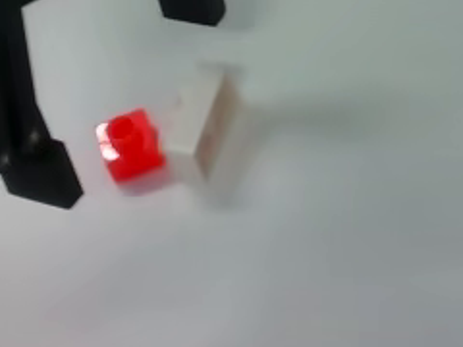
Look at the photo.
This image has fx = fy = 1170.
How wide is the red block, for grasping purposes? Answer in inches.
0.7 inches
